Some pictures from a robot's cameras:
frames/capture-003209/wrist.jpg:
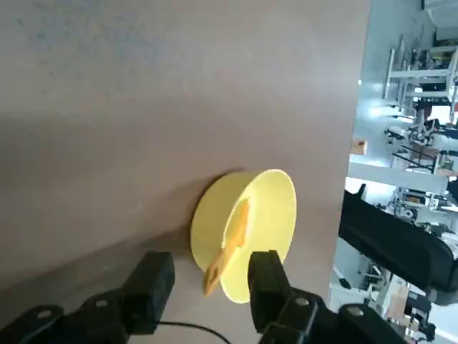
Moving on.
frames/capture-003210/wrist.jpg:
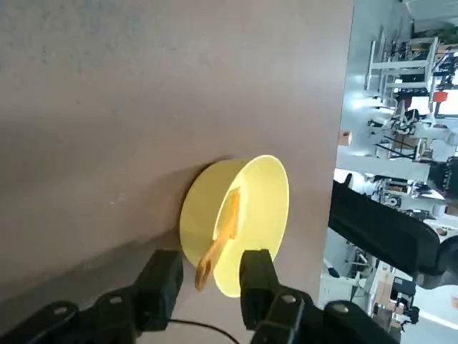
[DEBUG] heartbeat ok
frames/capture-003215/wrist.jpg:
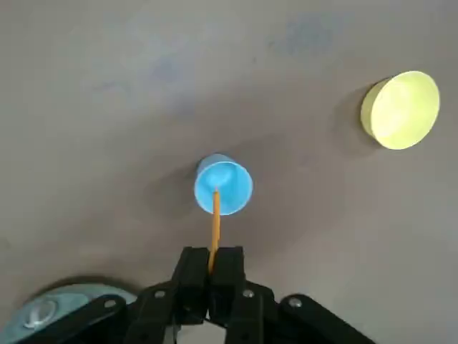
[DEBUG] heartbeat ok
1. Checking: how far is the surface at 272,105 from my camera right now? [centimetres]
42.7
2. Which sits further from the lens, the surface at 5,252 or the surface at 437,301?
surface at 437,301
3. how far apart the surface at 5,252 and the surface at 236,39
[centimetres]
47.0
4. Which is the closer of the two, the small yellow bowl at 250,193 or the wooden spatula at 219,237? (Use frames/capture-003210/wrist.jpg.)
wooden spatula
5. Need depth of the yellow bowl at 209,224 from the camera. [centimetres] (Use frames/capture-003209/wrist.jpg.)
21.1
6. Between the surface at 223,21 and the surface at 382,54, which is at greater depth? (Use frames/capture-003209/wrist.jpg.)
surface at 382,54
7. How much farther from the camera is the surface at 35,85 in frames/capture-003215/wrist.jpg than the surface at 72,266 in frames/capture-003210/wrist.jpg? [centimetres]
20.6
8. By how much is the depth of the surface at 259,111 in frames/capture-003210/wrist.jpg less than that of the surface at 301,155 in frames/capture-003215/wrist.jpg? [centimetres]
17.5
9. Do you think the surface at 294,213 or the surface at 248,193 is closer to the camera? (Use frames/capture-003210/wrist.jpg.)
surface at 248,193
